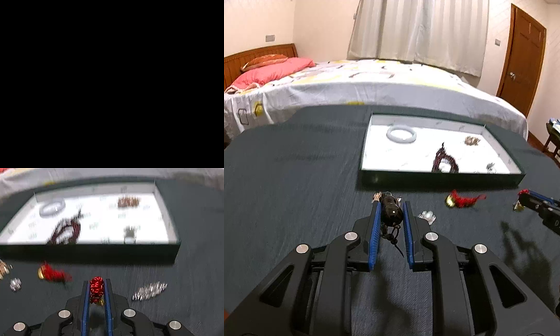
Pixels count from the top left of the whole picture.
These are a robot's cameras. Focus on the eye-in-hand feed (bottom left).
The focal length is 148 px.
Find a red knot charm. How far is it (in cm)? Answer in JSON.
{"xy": [97, 288], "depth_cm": 12.2}
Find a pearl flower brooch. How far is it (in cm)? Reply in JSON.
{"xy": [15, 284], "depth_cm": 19.7}
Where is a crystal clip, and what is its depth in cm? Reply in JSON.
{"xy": [149, 290], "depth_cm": 16.2}
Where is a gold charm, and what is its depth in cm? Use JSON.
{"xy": [53, 275], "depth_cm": 19.5}
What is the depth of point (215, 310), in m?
0.124
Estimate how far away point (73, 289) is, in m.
0.185
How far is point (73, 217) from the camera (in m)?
0.292
